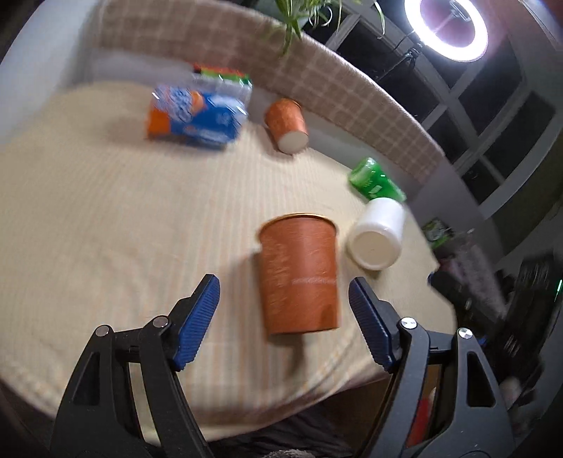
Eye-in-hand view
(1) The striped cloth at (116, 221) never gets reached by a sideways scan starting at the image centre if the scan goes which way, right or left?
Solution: right
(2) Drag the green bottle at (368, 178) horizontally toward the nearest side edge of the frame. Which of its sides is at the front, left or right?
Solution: right
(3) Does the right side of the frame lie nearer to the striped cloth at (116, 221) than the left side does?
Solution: no
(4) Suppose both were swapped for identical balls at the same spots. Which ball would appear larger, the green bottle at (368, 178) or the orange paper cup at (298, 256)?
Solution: the orange paper cup
